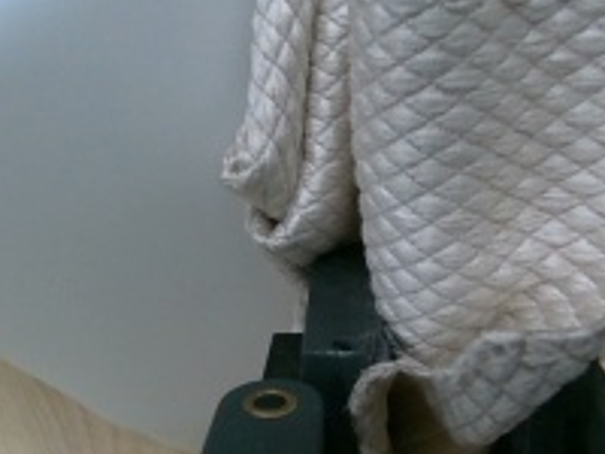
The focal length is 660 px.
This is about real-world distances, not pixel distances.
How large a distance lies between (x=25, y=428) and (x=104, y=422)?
23mm

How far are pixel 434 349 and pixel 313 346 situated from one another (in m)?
0.014

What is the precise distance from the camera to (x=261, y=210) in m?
0.085

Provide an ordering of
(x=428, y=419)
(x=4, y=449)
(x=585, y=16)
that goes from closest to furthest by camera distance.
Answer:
1. (x=585, y=16)
2. (x=428, y=419)
3. (x=4, y=449)

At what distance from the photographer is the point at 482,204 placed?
0.062 meters

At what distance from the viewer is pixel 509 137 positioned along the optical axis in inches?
2.30

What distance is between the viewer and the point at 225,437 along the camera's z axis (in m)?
0.065

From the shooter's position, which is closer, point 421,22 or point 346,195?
point 421,22

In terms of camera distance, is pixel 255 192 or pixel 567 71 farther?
pixel 255 192

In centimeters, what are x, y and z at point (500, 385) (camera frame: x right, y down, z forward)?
(2.1, 1.6, 6.6)

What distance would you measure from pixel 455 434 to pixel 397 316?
0.051ft

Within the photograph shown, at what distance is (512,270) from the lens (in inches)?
2.51

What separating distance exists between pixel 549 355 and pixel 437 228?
17mm

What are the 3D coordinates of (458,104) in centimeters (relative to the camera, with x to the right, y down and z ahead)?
(1.4, -1.1, 5.8)

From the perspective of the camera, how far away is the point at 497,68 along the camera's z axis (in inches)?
2.21

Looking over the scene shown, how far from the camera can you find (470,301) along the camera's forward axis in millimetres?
66

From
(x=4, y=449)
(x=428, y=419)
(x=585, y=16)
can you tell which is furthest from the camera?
(x=4, y=449)

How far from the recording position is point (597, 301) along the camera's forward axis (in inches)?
2.35

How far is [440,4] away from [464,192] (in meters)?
0.017

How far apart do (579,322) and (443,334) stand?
1.4cm

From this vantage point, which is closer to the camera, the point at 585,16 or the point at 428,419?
the point at 585,16

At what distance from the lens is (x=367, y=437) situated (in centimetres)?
7.3

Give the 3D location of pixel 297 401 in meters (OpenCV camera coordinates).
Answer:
(0.000, 0.019, 0.070)
